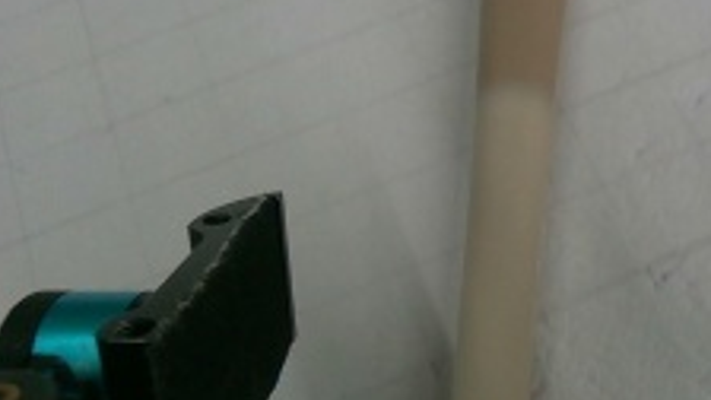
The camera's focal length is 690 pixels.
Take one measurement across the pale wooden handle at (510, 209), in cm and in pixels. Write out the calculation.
Actual size ≈ 1.5 cm
Edges: (472, 206), (545, 212)
Size in pixels = √((545 − 472)² + (212 − 206)²) = 73 px
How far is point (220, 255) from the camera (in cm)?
7.8
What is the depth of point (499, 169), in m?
0.148
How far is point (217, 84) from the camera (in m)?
0.159
